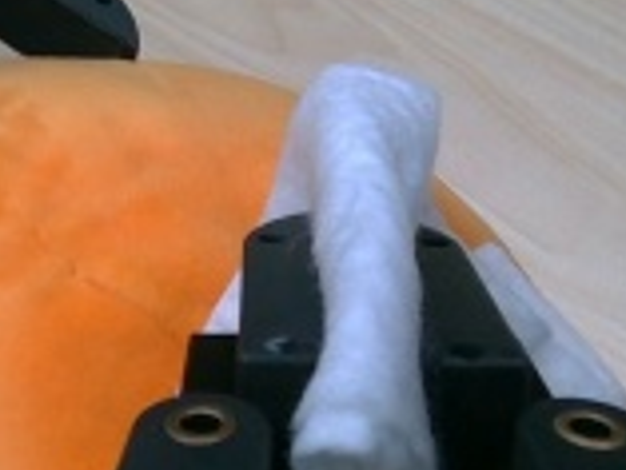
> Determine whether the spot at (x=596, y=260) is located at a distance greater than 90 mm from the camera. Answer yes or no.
yes
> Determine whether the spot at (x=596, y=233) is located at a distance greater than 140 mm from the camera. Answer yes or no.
yes
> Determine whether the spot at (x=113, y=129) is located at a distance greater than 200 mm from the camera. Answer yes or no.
no
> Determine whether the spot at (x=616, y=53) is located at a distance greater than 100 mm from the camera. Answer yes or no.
yes
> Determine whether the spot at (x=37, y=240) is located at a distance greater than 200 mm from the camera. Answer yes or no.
no
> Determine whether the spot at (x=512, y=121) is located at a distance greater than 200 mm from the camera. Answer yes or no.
yes
